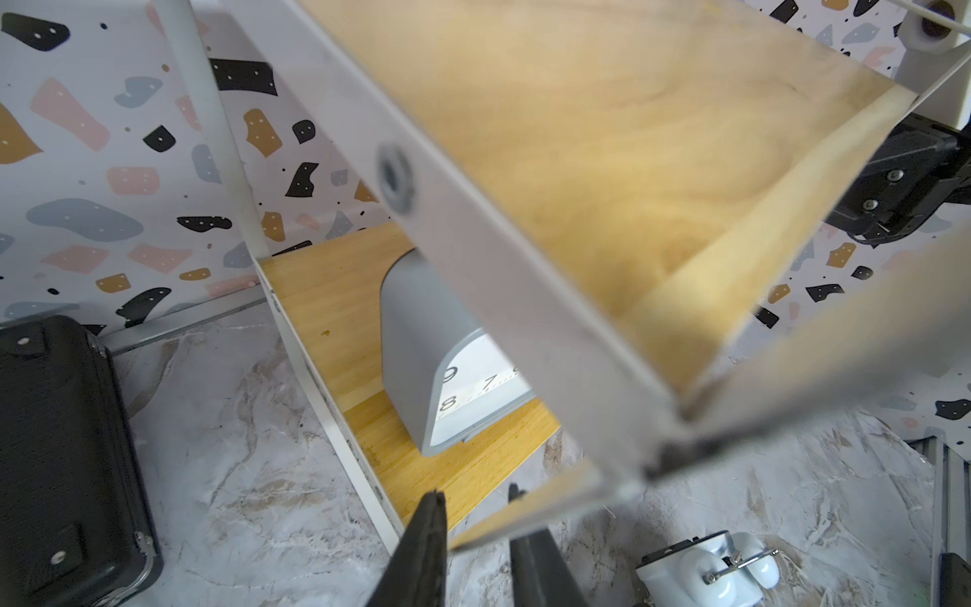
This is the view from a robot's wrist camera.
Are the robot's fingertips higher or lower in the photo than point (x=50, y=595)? Higher.
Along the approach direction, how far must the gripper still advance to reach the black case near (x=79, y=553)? 5.6 centimeters.
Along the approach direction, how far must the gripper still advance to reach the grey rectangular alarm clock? 5.5 centimeters.
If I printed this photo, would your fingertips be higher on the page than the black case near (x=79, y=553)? Yes.
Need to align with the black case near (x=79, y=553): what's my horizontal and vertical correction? Left by 23.5 centimeters, down by 11.8 centimeters.
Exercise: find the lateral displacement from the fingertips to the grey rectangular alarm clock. Left by 1.0 centimeters.
